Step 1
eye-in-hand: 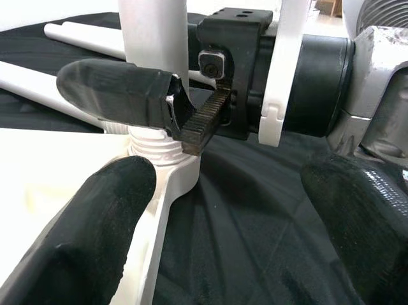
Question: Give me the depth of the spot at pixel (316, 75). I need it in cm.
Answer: 10.6

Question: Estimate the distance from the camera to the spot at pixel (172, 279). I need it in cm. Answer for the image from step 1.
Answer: 16.7

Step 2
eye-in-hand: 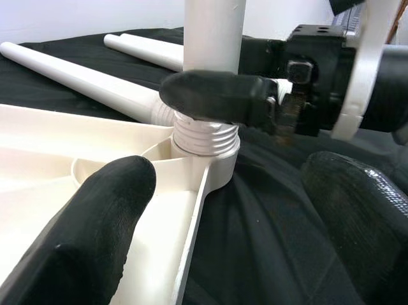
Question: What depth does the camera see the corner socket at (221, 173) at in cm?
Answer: 20.5

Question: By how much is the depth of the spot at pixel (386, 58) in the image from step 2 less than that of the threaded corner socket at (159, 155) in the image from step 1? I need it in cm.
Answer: 5.0

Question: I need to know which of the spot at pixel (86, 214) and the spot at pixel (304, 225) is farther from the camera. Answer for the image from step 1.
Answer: spot at pixel (304, 225)

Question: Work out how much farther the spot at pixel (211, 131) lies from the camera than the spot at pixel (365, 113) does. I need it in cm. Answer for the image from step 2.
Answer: 4.4

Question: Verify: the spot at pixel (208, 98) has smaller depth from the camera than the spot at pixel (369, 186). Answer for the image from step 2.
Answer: no

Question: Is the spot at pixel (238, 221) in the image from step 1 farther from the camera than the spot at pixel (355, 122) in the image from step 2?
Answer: yes

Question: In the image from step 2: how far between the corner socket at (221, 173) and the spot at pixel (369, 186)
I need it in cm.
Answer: 13.9

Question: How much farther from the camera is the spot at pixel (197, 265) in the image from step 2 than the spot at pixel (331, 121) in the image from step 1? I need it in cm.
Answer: 5.6

